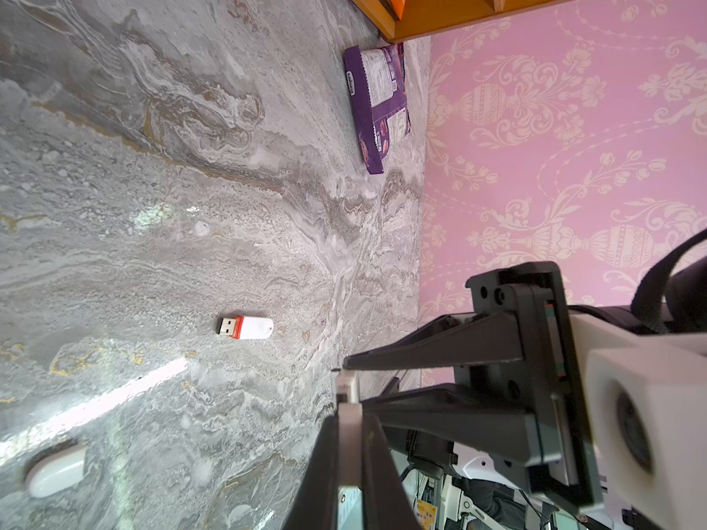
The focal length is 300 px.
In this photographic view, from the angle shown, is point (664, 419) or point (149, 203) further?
point (149, 203)

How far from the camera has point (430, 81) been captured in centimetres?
71.0

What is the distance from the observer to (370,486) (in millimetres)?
67

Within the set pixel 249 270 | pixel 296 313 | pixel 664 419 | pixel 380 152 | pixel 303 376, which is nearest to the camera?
pixel 664 419

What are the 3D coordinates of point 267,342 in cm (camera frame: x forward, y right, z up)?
(27.8, -8.1, -6.7)

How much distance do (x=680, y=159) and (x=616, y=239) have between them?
0.519ft

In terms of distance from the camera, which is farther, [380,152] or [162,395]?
[380,152]

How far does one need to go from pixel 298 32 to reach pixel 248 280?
0.219 meters

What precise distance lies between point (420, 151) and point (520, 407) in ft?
1.922

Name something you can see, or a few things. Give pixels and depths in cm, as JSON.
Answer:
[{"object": "loose white cap", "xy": [53, 470], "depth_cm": 14.3}]

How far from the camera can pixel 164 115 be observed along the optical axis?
17.8 centimetres

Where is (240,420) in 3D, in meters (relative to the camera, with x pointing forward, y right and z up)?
(0.257, -0.098, -0.125)

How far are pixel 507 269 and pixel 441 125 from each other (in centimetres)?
65.2

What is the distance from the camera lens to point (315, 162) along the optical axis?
1.041 feet

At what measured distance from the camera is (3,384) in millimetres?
130

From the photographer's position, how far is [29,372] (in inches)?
5.41

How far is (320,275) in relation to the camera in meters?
0.347

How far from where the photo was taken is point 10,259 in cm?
12.8
